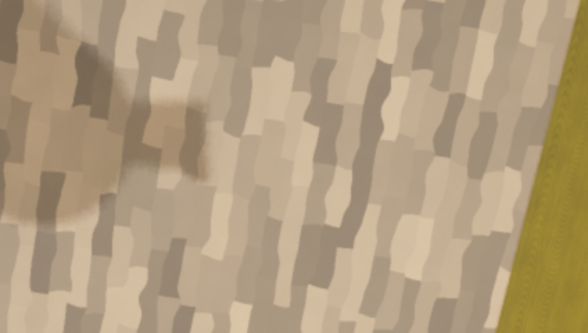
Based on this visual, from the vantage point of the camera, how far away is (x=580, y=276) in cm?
90.2

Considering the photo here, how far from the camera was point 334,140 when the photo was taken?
0.321 meters

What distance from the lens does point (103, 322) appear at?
1.034 ft

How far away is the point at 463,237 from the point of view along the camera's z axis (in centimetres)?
33.5

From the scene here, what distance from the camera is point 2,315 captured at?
0.308 m

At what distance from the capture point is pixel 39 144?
30.2 centimetres

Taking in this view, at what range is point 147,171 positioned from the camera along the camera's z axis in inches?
12.21

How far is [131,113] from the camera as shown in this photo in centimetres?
30.6
